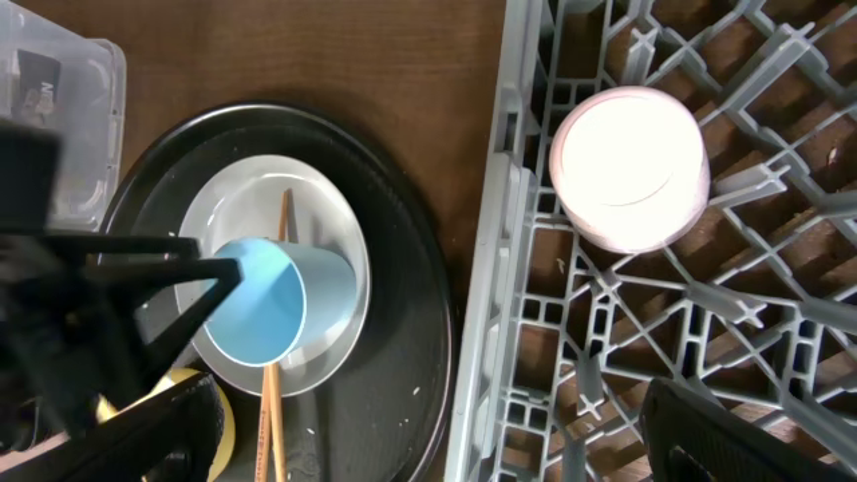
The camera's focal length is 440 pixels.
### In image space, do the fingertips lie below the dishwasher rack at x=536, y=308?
yes

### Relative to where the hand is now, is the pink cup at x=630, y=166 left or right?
right

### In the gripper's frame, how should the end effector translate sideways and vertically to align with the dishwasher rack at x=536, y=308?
69 mm to the right, 82 mm down

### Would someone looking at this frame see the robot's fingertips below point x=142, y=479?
no

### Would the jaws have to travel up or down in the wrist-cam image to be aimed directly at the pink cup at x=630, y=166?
up

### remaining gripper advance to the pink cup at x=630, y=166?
96 mm

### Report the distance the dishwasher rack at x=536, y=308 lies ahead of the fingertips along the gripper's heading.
160 mm

